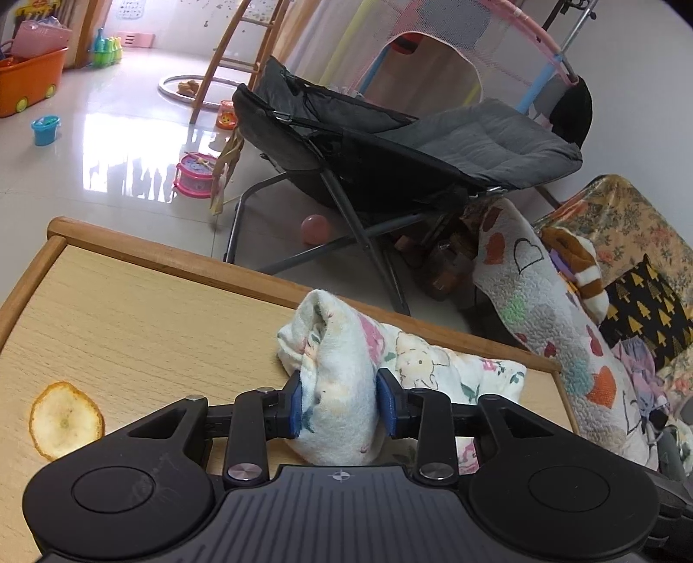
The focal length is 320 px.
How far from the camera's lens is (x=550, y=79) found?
0.873 m

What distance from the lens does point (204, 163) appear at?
951mm

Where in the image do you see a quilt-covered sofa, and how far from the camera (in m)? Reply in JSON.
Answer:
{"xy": [540, 303], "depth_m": 0.789}

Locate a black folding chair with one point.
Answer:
[411,143]

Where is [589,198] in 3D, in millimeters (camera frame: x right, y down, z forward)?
(1101, -455, 1101)

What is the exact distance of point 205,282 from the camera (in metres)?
0.189

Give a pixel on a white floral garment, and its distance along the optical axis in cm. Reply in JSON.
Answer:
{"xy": [434, 364], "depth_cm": 17.3}

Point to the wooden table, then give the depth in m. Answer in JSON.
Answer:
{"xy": [129, 329], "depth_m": 0.146}

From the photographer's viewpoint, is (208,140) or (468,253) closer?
(468,253)

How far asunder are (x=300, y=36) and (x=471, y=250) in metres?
1.488

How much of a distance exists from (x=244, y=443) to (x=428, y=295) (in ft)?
3.798

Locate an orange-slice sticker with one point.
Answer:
[64, 421]

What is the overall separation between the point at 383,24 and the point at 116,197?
1.081 meters

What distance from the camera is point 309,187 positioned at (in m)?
0.669

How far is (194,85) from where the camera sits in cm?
152.7

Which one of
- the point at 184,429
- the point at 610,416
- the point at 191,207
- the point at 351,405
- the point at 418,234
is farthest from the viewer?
the point at 418,234

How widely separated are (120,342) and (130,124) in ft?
5.129

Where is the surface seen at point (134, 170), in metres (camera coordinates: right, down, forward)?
(-0.756, -0.469, 0.929)

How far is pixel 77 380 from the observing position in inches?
4.47

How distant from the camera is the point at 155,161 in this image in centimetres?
102.0

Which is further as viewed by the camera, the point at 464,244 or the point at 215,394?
the point at 464,244

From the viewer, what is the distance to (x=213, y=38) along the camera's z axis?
2.348 m
